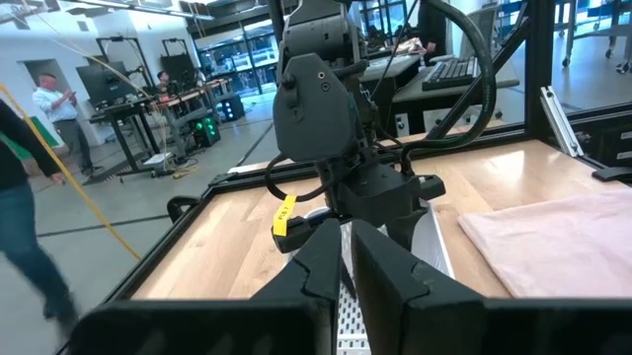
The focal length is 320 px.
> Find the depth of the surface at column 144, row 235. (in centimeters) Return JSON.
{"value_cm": 248}
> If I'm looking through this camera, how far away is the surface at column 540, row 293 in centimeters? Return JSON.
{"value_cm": 30}
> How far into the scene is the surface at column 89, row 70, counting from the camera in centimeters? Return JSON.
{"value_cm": 362}
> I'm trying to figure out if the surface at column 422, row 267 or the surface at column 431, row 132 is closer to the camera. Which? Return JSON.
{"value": "surface at column 422, row 267"}
